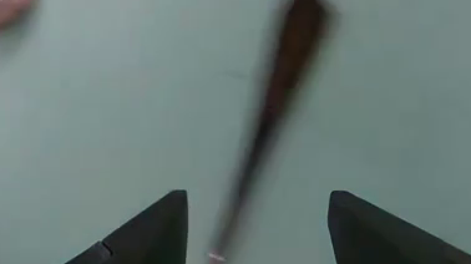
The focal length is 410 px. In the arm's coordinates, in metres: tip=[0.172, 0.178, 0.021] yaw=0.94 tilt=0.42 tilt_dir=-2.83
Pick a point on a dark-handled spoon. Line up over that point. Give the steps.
Dark-handled spoon: at (259, 146)
Where the gripper would land: (284, 183)
Offset right in the picture ~ -0.009 m
Offset up in the picture ~ 0.012 m
Picture right, in the arm's axes = (cos(yaw), sin(yaw)) = (cos(0.94), sin(0.94)) = (0.590, 0.808)
Picture up, in the arm's axes = (-sin(yaw), cos(yaw)) = (-0.808, 0.590)
Move = offset right * picture right + offset up * picture up = -0.009 * (0.590, 0.808) + 0.012 * (-0.808, 0.590) = (-0.015, 0.000) m
New position = tip + move = (0.172, 0.178) + (-0.015, 0.000) = (0.157, 0.178) m
Distance to move = sqrt((-0.015)**2 + 0.000**2) = 0.015 m
Already lined up (within 0.02 m)? 0.015 < 0.02, so yes
